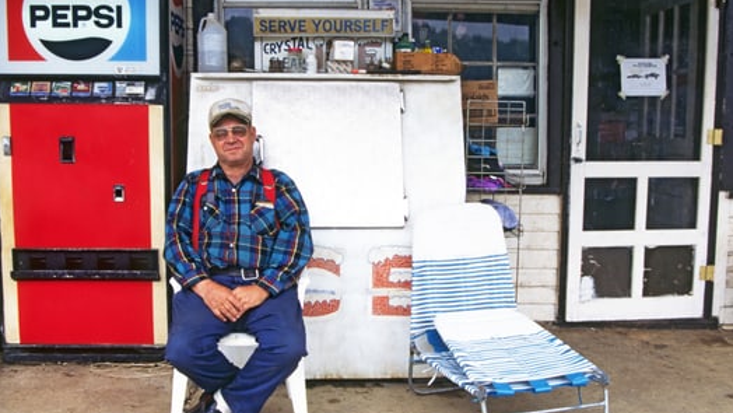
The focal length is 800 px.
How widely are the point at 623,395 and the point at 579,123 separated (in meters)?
1.70

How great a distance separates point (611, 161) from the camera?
4.91 meters

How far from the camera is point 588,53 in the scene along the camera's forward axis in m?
4.79

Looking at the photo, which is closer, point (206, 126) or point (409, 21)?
point (206, 126)

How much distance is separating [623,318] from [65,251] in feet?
10.8

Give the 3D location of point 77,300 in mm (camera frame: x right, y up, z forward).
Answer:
(-1462, -475, 4046)

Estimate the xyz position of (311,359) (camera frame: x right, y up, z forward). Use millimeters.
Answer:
(-265, -731, 3841)

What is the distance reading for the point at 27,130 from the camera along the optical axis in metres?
3.97

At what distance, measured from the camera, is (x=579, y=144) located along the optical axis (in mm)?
4831

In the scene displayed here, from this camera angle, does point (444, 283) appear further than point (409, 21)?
No

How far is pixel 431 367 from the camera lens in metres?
3.59

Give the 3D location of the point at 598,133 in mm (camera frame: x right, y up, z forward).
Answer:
(1404, 441, 4891)

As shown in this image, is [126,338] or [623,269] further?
[623,269]

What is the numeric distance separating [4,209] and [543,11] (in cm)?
319

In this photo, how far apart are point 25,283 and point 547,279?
296cm

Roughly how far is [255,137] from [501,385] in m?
1.57

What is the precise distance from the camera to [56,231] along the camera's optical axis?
13.2 feet

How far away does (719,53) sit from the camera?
16.0 feet

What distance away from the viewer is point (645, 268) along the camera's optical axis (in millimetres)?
4983

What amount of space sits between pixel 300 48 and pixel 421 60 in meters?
0.64

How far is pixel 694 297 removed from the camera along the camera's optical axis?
16.5 ft
